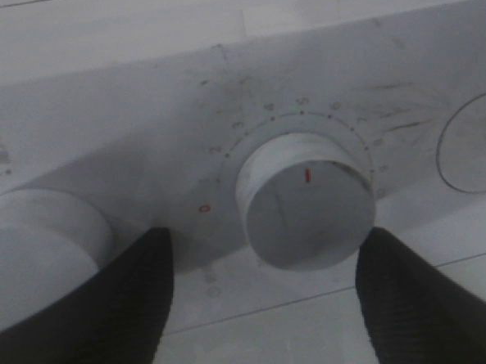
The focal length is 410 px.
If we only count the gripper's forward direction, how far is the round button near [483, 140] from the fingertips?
About 0.020 m, forward only.

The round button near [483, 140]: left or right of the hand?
Easy: right.

